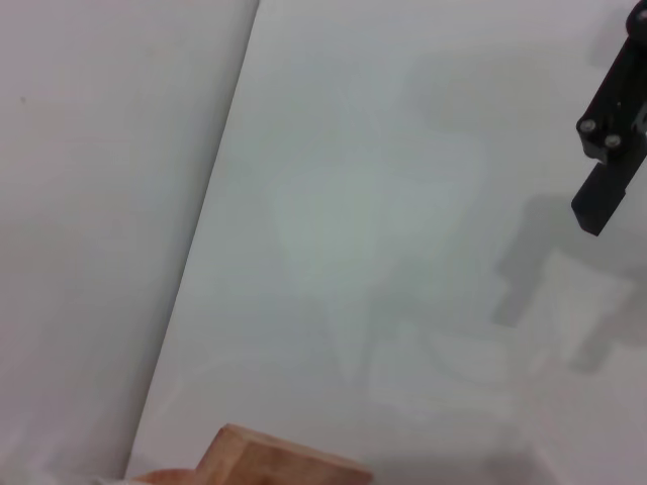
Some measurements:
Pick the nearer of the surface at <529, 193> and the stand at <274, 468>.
the stand at <274, 468>

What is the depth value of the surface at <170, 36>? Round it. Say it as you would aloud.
forty-five centimetres

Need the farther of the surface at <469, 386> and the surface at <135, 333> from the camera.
the surface at <135, 333>

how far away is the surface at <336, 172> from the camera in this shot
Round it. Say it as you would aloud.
forty-three centimetres

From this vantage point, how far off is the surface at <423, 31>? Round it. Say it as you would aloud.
forty-five centimetres

